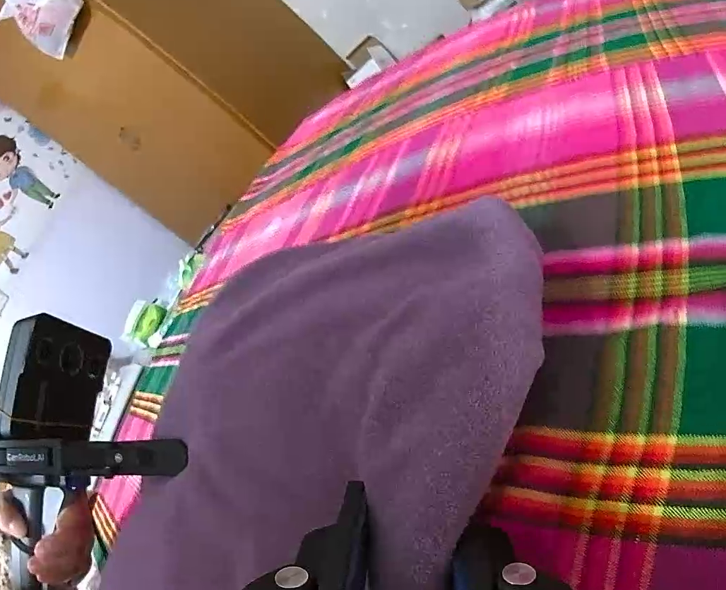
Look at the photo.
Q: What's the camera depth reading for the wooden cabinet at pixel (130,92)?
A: approx. 44.8 in
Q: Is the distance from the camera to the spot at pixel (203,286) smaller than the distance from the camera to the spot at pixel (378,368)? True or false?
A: false
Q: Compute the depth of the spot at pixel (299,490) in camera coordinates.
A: approx. 5.4 in
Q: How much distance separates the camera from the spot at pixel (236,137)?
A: approx. 48.2 in
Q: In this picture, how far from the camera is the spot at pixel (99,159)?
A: approx. 58.2 in
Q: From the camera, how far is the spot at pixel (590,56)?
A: approx. 10.3 in
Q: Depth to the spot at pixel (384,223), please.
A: approx. 11.5 in
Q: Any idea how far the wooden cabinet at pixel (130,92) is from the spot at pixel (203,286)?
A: approx. 40.6 in
